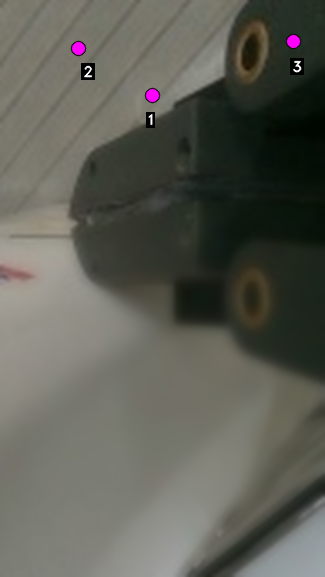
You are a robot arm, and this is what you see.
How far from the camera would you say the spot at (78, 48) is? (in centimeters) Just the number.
18.3
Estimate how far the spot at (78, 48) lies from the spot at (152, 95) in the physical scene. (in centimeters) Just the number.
2.4
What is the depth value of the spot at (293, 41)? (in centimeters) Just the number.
6.5
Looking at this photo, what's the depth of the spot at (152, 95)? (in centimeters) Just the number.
17.8
